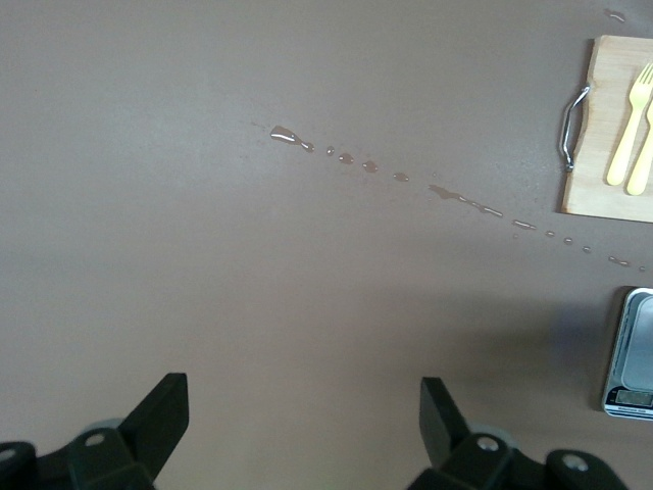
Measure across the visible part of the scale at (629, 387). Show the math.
Physical span: about 19.1 cm
Edges: (628, 294), (628, 417)
Span in the image = 417 - 294 = 123 px
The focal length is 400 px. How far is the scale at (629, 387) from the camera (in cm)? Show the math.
Distance from the camera = focal length * physical span / span in the image = 400 * 19.1 / 123 = 62.1 cm
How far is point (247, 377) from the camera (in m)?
0.632
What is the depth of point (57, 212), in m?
0.601
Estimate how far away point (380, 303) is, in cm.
60.6
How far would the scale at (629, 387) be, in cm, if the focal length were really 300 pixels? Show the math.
Distance from the camera = focal length * physical span / span in the image = 300 * 19.1 / 123 = 46.6 cm
